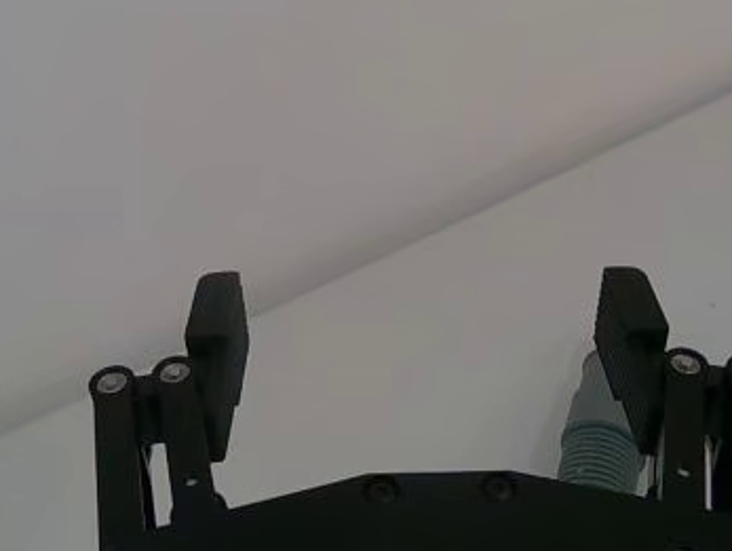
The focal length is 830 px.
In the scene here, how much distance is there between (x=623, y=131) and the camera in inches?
18.59

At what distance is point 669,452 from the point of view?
0.127 meters

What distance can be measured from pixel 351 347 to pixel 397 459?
0.234 feet

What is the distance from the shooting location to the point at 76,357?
397 millimetres

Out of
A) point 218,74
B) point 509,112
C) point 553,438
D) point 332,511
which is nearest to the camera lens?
point 332,511

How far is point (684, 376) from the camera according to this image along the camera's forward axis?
0.141m

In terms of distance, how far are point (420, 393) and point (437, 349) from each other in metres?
0.027

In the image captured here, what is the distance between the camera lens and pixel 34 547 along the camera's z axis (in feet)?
1.000

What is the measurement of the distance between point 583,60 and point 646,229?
0.360 ft

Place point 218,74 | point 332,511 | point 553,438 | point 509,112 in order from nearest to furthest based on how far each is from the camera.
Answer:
point 332,511, point 553,438, point 218,74, point 509,112

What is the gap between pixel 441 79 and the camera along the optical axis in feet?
1.341

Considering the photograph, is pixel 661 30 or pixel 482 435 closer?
pixel 482 435

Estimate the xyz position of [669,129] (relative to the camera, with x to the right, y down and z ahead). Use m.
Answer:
(0.172, -0.082, 0.457)

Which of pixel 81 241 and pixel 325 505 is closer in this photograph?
pixel 325 505

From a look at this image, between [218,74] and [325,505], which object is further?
[218,74]

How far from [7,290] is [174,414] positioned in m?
0.259

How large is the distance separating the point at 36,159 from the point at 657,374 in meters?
0.283

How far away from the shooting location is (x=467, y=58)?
409 mm

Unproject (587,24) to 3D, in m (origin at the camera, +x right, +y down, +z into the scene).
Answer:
(0.119, -0.135, 0.431)

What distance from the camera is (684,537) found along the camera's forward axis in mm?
101

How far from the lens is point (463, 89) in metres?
0.417

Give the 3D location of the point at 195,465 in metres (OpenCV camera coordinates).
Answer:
(-0.026, 0.028, 0.129)

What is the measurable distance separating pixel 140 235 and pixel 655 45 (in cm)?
29.9
